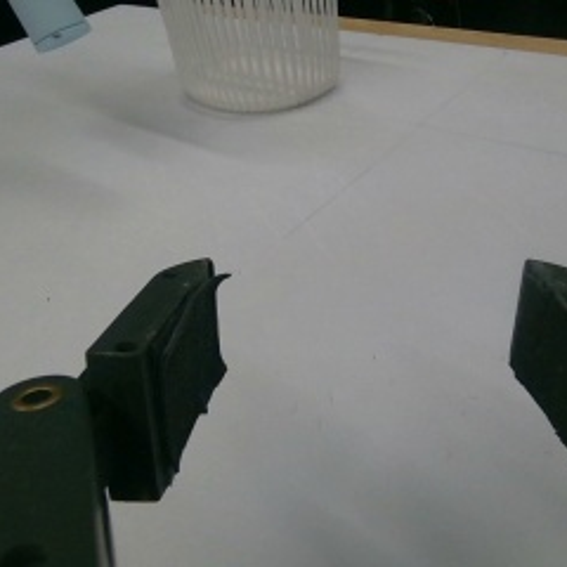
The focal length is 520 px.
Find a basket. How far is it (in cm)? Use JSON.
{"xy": [251, 55], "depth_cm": 32.4}
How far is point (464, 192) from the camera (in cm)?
26.1
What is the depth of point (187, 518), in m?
0.150
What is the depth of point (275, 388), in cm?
18.2
